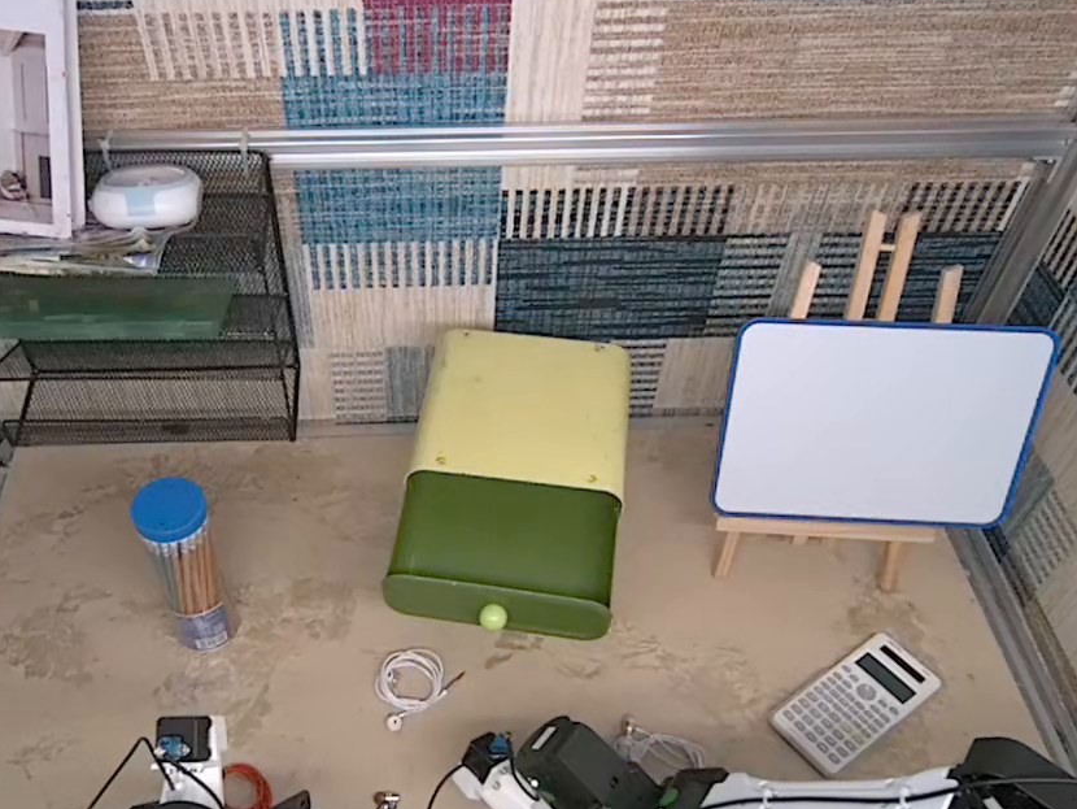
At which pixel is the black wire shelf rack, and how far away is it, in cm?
(171, 317), 95.5 cm
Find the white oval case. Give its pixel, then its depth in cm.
(144, 195), 88.3 cm
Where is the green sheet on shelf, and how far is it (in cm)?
(14, 309), 100.2 cm
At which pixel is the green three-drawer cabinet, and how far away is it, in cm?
(509, 512), 91.6 cm
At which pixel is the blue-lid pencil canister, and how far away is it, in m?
(171, 514), 0.890 m
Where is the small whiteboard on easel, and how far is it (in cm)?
(890, 426), 95.6 cm
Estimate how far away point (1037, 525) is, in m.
1.07
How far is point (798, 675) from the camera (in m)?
1.01
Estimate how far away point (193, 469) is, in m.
1.20
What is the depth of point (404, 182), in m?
1.01
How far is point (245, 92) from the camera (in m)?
0.94
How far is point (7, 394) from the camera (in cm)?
120.2
